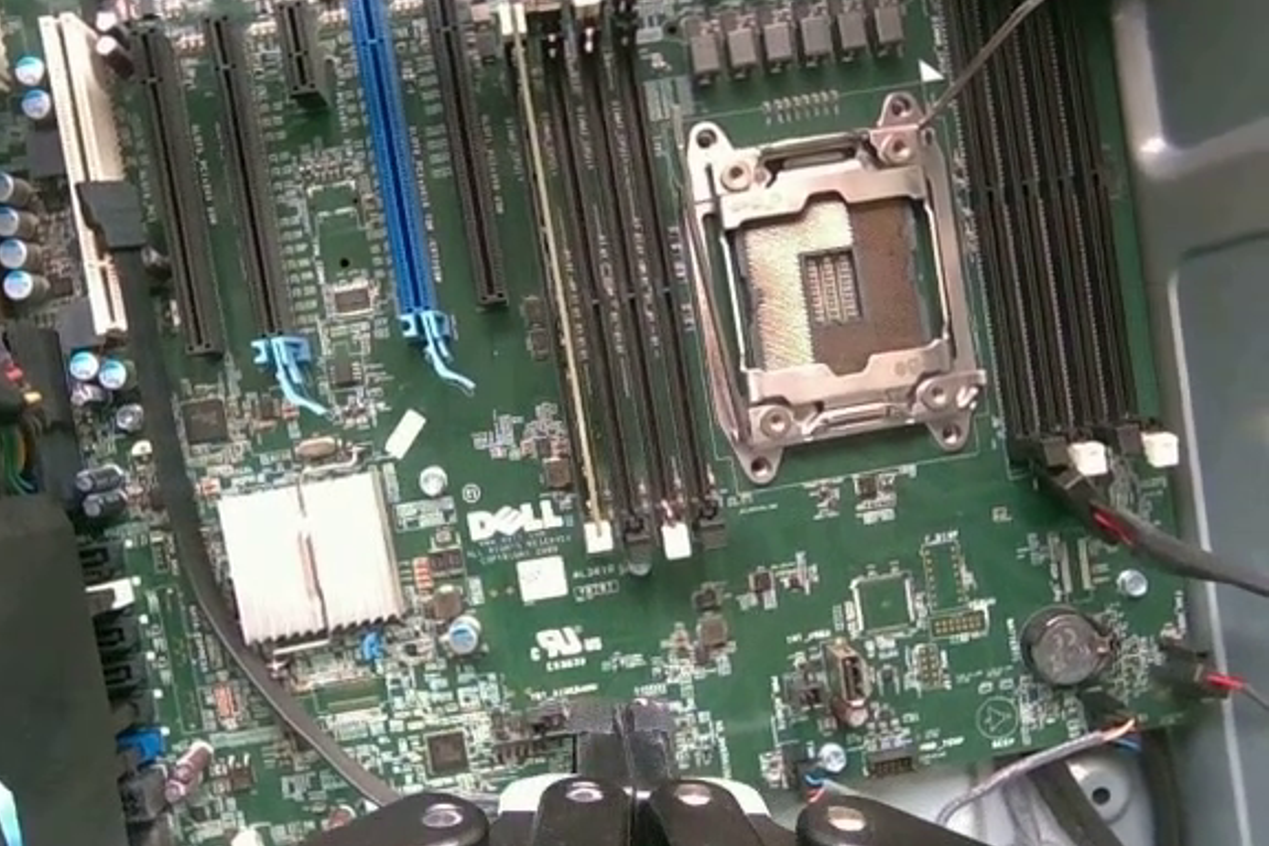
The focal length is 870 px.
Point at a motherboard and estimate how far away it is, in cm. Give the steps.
Position in the image: (624, 362)
Edge pixels: (75, 415), (1135, 254)
Apparent span = sqrt((1135 - 75)^2 + (415 - 254)^2) = 1072 px
True span: about 31.0 cm
Depth = focal length * true span / apparent span = 870 * 31.0 / 1072 = 25.2 cm
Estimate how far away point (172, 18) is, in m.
0.244
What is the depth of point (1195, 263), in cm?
23.4
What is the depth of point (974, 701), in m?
0.255
